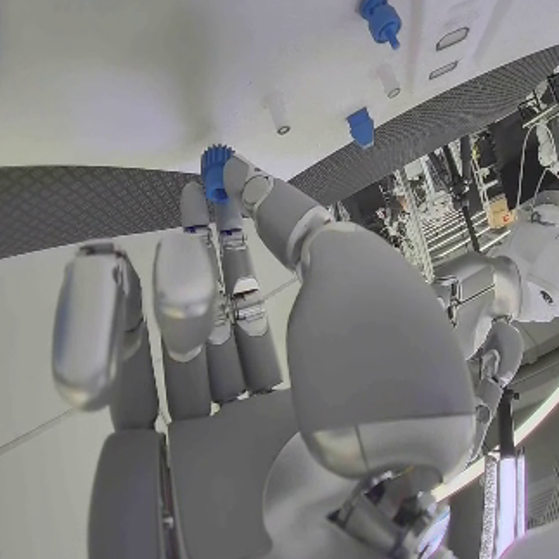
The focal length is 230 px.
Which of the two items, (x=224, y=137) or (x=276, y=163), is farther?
(x=276, y=163)

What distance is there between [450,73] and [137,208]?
28.8 cm

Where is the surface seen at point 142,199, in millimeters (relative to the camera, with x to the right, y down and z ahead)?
(-117, -52, 174)

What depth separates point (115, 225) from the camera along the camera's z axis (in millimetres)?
188

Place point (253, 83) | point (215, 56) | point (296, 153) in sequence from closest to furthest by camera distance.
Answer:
point (215, 56)
point (253, 83)
point (296, 153)

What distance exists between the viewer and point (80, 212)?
136mm

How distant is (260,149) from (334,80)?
0.251 feet

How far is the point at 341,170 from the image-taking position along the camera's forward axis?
0.35 m

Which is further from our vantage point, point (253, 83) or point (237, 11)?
point (253, 83)

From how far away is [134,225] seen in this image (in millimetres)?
212

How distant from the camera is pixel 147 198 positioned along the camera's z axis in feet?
0.57

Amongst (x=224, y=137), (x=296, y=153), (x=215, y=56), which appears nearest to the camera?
(x=215, y=56)

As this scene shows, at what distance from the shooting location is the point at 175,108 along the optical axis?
0.312ft

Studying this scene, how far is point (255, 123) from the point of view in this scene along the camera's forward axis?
0.14 meters

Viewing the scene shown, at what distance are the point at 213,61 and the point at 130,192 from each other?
0.12 m

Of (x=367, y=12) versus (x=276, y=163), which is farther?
(x=276, y=163)

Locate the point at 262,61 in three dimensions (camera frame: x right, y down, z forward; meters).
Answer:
(-0.009, -0.081, 0.090)

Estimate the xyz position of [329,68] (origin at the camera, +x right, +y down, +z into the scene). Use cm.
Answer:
(2.8, -9.6, 10.9)

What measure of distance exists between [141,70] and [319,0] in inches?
2.93

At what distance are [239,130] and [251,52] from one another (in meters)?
0.06

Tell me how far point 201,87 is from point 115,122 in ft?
0.14

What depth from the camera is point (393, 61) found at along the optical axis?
0.11 meters

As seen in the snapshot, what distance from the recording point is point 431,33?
8.4 centimetres
